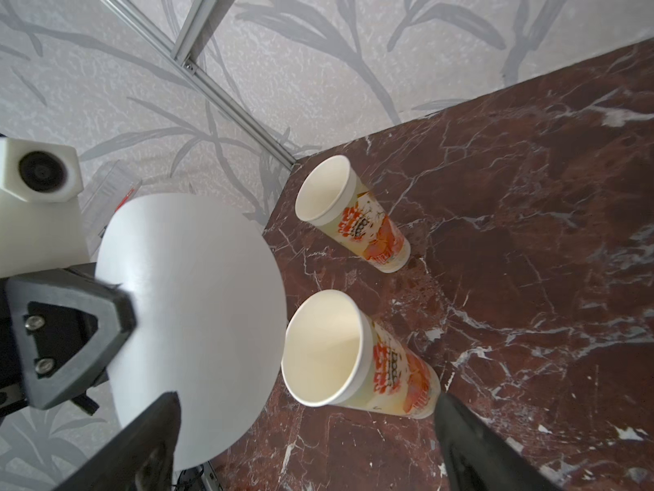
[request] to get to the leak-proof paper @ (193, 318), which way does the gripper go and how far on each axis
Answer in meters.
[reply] left by 0.050 m / up by 0.007 m / forward by 0.034 m
